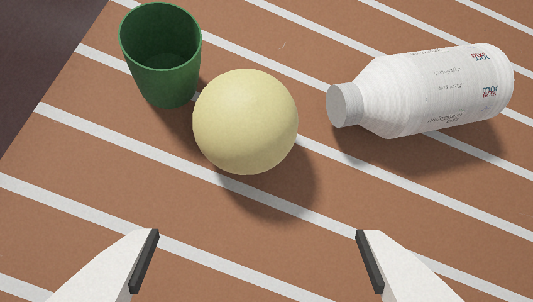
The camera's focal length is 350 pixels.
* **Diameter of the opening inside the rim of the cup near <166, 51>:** 4 cm
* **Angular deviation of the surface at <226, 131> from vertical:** 52 deg
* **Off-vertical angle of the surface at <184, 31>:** 2 deg
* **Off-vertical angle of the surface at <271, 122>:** 65 deg
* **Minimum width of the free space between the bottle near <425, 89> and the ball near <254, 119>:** 3 cm
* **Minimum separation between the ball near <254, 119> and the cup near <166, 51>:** 1 cm
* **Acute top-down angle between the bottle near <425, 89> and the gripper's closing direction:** 15 deg
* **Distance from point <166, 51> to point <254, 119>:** 11 cm
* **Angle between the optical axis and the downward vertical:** 21 deg
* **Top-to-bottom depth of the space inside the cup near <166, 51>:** 5 cm
